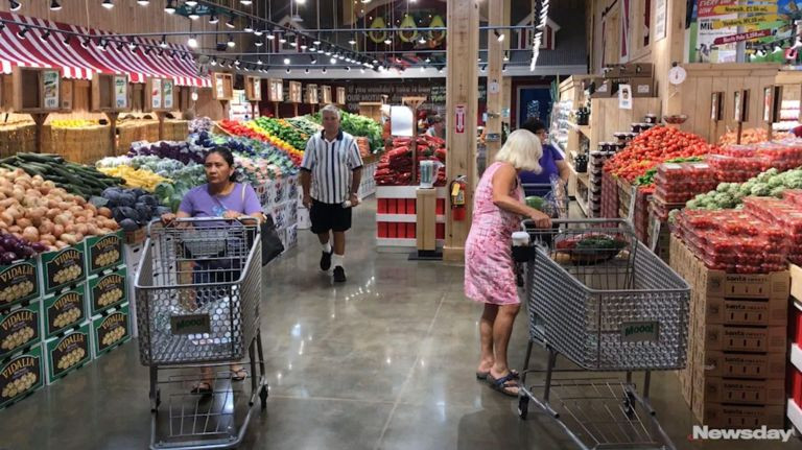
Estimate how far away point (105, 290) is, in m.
5.234
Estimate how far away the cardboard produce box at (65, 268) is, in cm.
476.2
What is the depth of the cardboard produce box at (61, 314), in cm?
476.6
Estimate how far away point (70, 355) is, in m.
4.812
